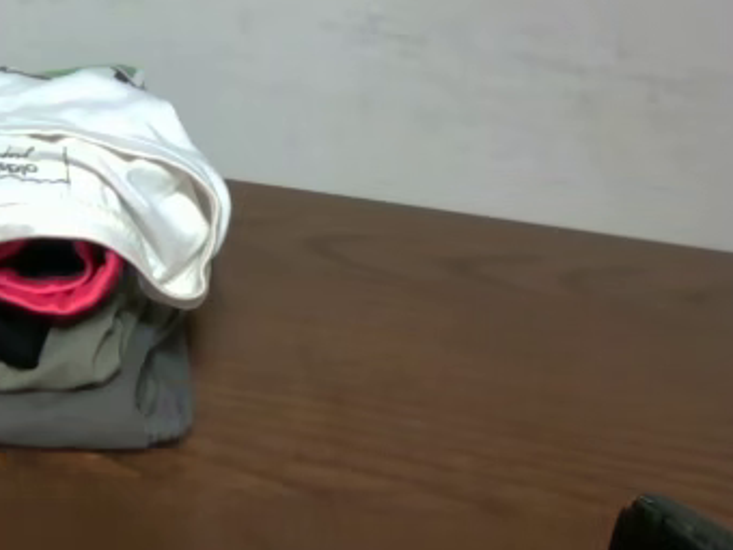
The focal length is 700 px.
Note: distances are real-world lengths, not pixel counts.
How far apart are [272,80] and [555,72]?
234 millimetres

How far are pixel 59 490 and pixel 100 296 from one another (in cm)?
8.7

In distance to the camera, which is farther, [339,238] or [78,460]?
[339,238]

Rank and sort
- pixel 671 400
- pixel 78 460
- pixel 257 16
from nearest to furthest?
pixel 78 460
pixel 671 400
pixel 257 16

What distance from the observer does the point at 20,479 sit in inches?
11.38

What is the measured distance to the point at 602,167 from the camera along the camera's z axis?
65.2 centimetres

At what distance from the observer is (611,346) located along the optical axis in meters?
0.50

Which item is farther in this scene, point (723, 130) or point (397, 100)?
point (723, 130)

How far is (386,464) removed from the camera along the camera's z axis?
35.2cm

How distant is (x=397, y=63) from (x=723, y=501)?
38.6 cm

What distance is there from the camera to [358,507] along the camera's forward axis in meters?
0.32

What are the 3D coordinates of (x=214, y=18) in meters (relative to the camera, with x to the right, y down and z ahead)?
(-0.121, -0.202, 0.543)

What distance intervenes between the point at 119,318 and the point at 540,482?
22.6 cm

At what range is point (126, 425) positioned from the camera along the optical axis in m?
0.30

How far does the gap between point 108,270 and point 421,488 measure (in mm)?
180

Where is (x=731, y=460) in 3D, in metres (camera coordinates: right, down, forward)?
(0.206, 0.106, 0.421)

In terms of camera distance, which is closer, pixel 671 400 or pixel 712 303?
pixel 671 400

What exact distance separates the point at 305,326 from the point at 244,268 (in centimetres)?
7.3

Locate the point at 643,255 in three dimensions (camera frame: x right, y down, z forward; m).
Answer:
(0.246, -0.017, 0.659)

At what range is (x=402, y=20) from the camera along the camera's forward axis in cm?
56.4

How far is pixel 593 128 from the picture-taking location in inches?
24.86

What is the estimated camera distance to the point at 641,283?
602 millimetres

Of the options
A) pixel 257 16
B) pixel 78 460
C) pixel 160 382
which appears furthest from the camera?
pixel 257 16
